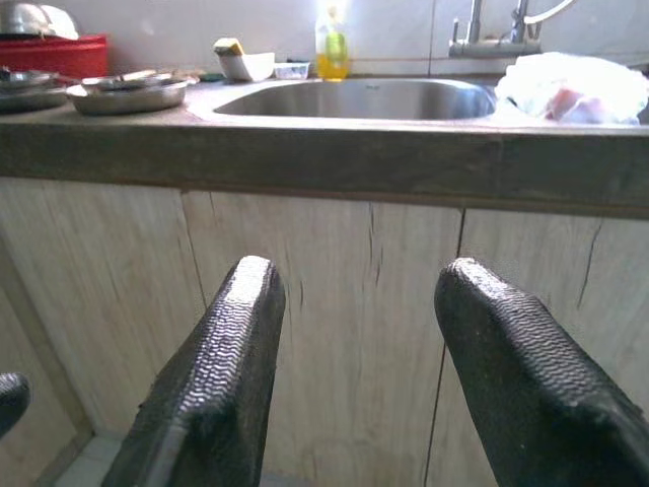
(1) how far away is the point at <52, 464> from the point at <173, 206>
Measure in millimeters.
Solution: 742 millimeters
(2) is the point at <371, 29> behind the point at <393, 272> depth-wise
Solution: yes
(3) how about the point at <52, 464>, is it farther than 570 millimeters from the camera
Solution: yes
(4) Tell me which of the point at <454, 225> and the point at <173, 206> sits nearer to the lens.
Solution: the point at <454, 225>
(5) Can you tell how far the point at <331, 57> is from the camera (millimeters)?
Solution: 896 millimeters
(6) How far is the point at <529, 136> from where the picture was taken (millimeters)?
Solution: 413 millimeters
